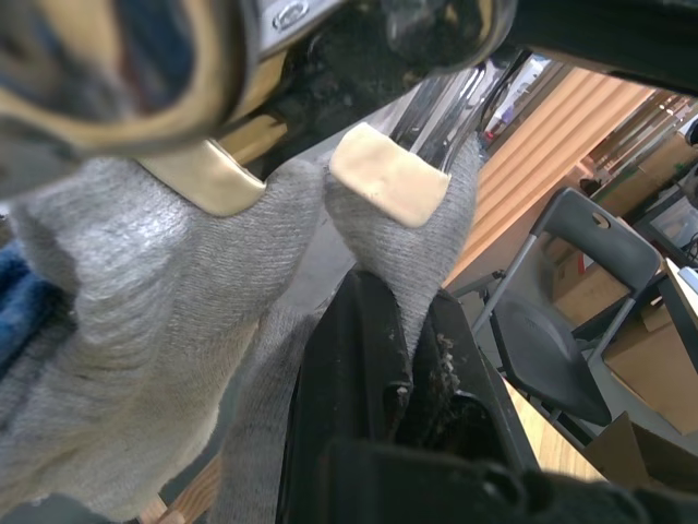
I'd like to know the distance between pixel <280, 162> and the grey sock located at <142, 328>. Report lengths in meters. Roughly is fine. 0.03 m
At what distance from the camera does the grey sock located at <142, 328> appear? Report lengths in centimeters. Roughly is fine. 7 cm
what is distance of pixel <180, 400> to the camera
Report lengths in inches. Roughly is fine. 5 in
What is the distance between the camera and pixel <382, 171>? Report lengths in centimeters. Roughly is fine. 7 cm
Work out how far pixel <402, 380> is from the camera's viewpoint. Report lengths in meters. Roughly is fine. 0.06 m
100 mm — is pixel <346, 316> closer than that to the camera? Yes
